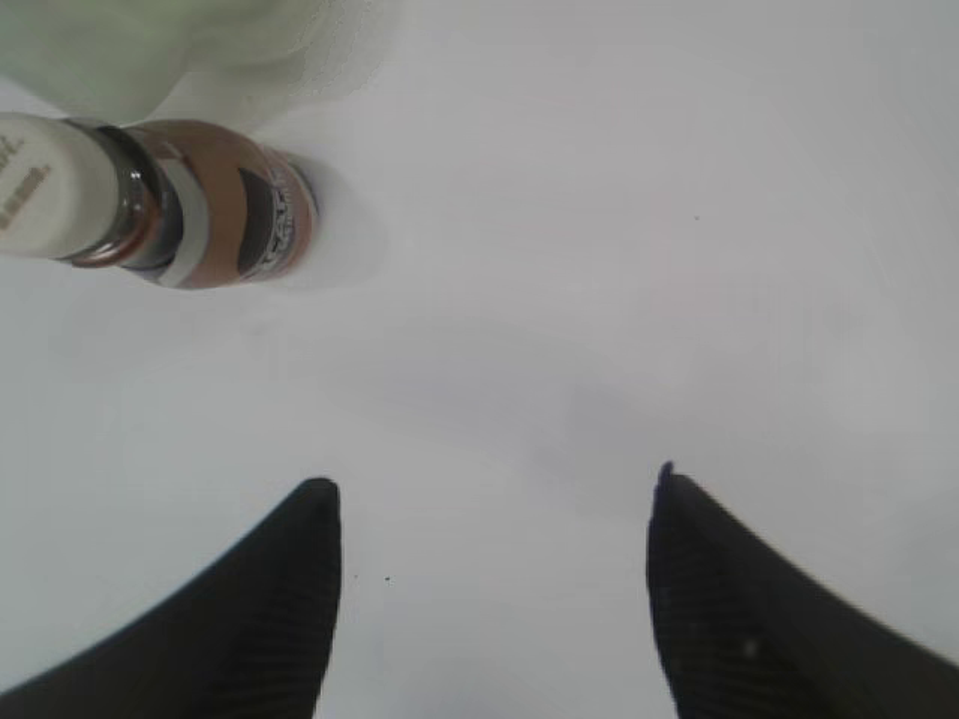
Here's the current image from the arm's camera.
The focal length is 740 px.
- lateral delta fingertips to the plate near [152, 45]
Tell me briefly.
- 14.1 centimeters to the left or so.
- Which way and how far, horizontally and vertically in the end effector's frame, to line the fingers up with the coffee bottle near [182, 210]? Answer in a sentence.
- Move 8.8 centimeters to the left and 3.0 centimeters up.
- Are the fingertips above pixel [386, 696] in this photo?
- Yes.
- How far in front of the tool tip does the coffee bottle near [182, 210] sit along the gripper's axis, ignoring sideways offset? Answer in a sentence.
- The coffee bottle near [182, 210] is 10.9 centimeters ahead.
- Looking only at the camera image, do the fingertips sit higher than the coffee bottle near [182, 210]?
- No.
